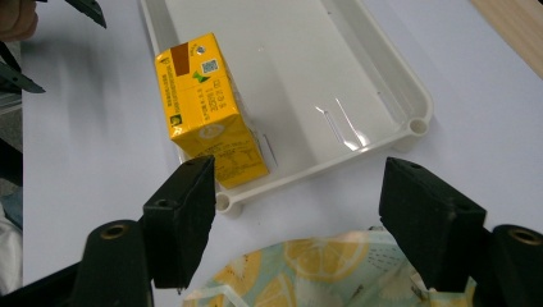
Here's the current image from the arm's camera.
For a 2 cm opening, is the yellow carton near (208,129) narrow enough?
No.
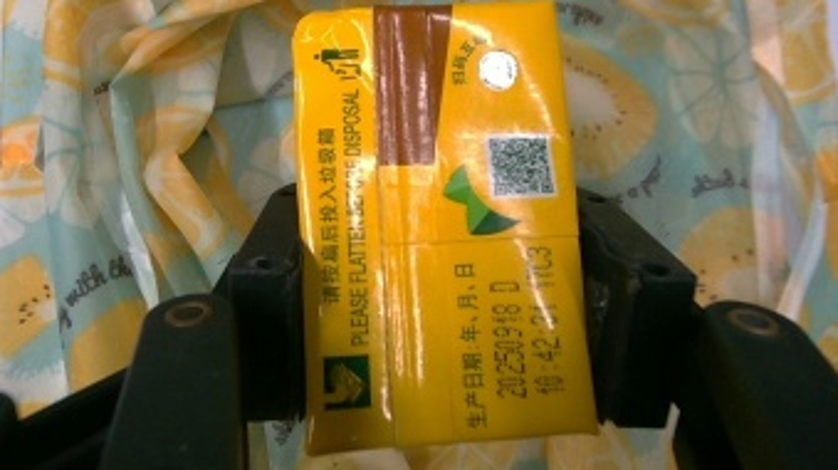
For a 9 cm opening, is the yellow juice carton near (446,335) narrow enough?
Yes.
